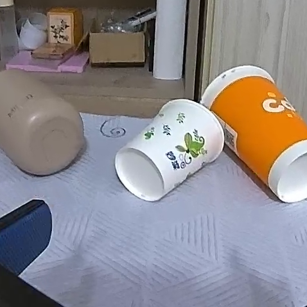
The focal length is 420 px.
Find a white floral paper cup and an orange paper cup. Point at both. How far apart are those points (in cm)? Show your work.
White floral paper cup: at (170, 148), depth ≈ 33.6 cm
Orange paper cup: at (265, 131), depth ≈ 36.4 cm
Gap across the image ≈ 8.4 cm
Depth gap = 36.4 - 33.6 = 2.8 cm
Distance = √(gap across the image² + depth gap²) = √(8.4² + 2.8²) = 8.9 cm
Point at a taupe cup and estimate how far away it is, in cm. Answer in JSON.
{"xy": [29, 122], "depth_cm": 33.6}
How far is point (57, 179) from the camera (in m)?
0.364
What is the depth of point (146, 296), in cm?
25.3
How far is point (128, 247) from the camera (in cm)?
29.4
